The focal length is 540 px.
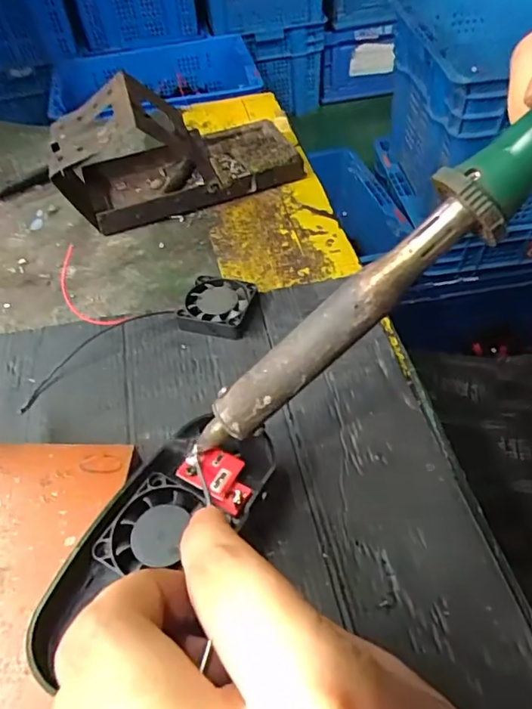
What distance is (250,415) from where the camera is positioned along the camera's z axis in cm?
21.2

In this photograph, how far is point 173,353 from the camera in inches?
12.22

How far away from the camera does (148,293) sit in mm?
351

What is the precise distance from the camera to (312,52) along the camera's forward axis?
5.887 feet

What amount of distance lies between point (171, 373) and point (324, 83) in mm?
1898

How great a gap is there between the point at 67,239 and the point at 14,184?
0.094 m

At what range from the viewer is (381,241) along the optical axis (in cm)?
112.4

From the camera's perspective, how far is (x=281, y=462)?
0.855 ft

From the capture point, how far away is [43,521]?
0.226 meters

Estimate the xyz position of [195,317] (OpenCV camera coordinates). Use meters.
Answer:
(-0.042, -0.022, 0.317)

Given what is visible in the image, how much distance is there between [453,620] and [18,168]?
0.455m

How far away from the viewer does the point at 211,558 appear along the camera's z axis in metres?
0.141

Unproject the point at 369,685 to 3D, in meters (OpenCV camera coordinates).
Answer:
(0.021, 0.067, 0.109)

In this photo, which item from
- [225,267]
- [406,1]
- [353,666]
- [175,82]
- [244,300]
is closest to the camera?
[353,666]

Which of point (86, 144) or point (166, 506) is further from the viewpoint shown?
point (86, 144)

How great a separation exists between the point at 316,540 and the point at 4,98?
6.315ft

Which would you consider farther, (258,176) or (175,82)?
(175,82)

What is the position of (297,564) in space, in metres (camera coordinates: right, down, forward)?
(0.013, 0.089, 0.229)

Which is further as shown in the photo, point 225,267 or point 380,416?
point 225,267

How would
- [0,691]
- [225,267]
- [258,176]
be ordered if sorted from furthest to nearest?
[258,176] → [225,267] → [0,691]

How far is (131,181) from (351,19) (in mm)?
1658

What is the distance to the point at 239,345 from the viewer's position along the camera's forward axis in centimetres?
31.0

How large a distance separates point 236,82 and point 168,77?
21.3 centimetres
